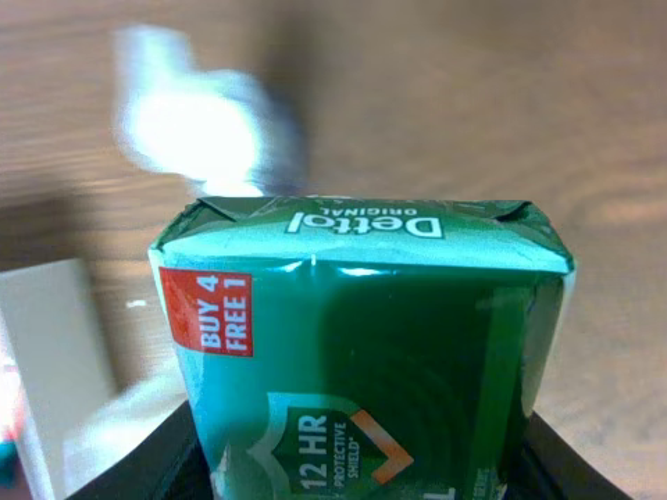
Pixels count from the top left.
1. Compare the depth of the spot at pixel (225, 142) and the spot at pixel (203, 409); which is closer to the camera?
the spot at pixel (203, 409)
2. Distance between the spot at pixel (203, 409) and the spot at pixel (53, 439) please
~31.8 cm
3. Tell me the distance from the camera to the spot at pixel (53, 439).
~31.2 cm
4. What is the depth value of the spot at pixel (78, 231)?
~37.3 cm
